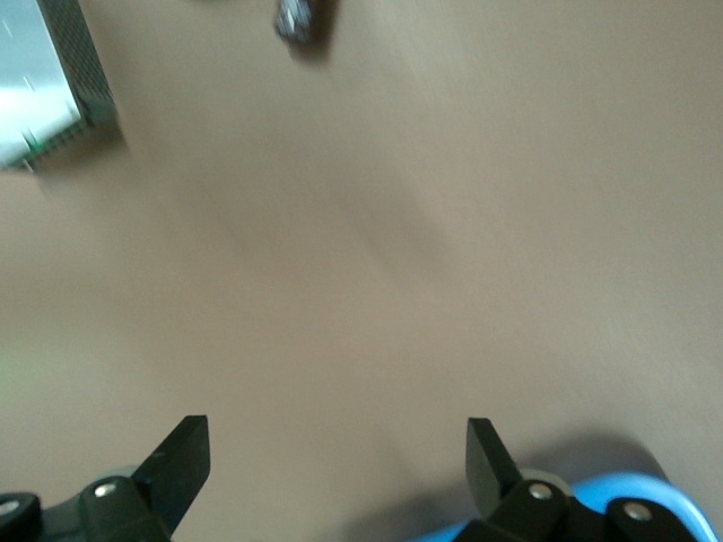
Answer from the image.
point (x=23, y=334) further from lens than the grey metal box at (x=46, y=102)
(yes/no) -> Yes.
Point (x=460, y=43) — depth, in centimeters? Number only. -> 26.2
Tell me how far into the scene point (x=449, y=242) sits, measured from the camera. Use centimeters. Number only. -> 27.8
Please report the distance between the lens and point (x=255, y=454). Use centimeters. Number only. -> 33.7
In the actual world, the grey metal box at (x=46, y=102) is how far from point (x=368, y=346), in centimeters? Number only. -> 28.4
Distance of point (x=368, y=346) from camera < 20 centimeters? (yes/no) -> No.
